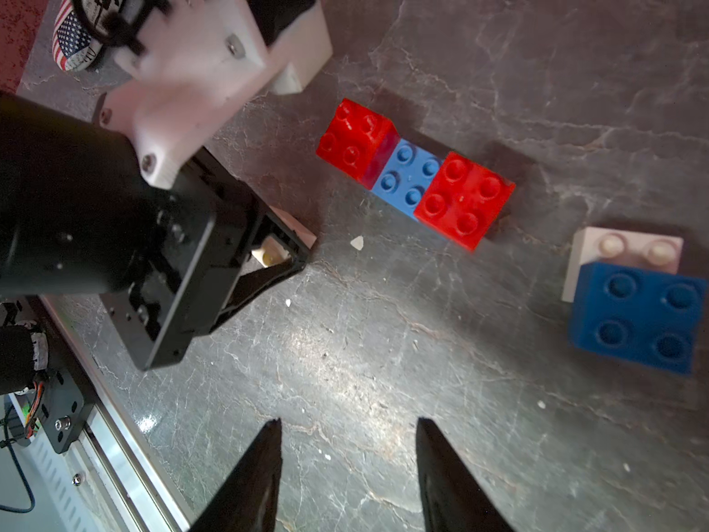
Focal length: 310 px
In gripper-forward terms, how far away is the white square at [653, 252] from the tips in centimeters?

Estimated 5.1 cm.

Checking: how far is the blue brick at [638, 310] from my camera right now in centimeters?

I'd say 11.1 cm.

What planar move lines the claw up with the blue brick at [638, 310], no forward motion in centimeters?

Needs 10.6 cm right and 2.4 cm up to point at the blue brick at [638, 310].

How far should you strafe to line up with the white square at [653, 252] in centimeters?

For the white square at [653, 252]: 12.3 cm right.

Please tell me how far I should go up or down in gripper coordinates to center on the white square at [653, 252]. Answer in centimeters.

In the end effector's frame, the vertical correction needed to align with the white square at [653, 252] is 3.8 cm up.

